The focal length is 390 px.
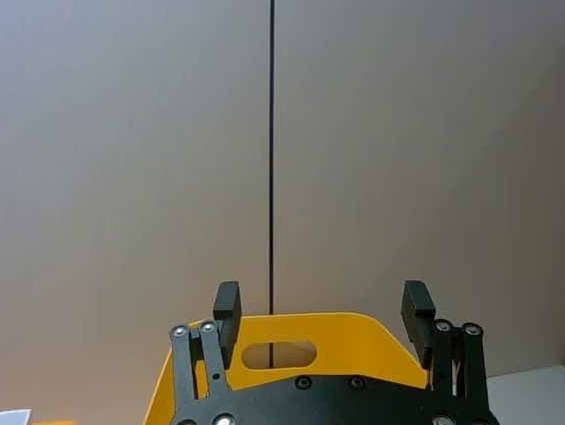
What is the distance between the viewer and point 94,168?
360 mm

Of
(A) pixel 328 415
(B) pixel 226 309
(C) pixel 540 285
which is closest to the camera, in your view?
(A) pixel 328 415

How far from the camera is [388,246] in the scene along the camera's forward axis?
444 millimetres

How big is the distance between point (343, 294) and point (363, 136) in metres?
0.175

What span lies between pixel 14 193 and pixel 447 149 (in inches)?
17.23

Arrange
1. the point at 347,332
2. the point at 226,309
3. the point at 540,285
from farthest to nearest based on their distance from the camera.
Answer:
the point at 540,285 > the point at 347,332 > the point at 226,309

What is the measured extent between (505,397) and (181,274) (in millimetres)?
416

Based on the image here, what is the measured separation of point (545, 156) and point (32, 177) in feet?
1.854

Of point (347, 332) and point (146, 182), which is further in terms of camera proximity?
point (347, 332)

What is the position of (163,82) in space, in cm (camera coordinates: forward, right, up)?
(36.5, -11.0, 11.9)

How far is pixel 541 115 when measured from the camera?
46.8 cm

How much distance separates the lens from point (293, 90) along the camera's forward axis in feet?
1.296

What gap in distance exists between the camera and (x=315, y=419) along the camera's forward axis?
0.109 metres

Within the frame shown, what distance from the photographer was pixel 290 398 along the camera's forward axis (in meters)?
0.115

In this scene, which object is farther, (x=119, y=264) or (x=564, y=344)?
(x=564, y=344)

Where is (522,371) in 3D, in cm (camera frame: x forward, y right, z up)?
(51.7, 32.8, -21.7)

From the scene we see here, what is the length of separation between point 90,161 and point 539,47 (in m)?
0.512

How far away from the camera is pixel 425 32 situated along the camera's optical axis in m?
0.419

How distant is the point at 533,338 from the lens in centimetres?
51.3

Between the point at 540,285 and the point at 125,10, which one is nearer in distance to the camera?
the point at 125,10

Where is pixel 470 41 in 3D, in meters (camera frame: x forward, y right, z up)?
(0.432, 0.212, 0.193)

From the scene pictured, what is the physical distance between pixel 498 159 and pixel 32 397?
0.557 m

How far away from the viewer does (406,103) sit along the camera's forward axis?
425 mm
